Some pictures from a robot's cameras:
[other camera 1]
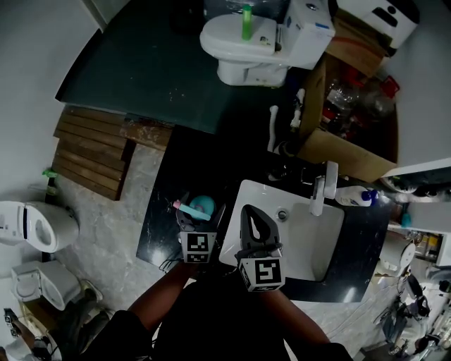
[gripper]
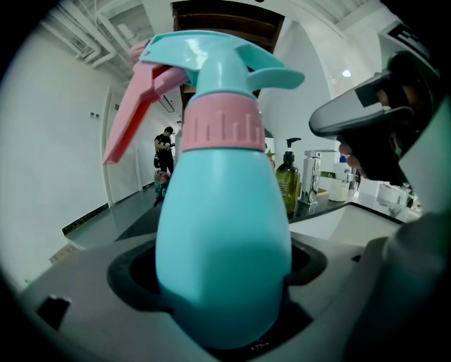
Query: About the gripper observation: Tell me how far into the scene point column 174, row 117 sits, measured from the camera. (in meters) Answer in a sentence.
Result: The camera is 3.84 meters from point column 174, row 117.
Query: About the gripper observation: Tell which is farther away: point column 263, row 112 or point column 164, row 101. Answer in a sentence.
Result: Point column 164, row 101 is the more distant one.
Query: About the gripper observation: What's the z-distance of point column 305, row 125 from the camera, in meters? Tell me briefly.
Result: About 0.84 meters from the camera.
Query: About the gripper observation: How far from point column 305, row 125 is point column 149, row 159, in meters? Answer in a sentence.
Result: It's about 3.38 meters.
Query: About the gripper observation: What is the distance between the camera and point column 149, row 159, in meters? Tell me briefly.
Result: 2.54 meters, roughly.
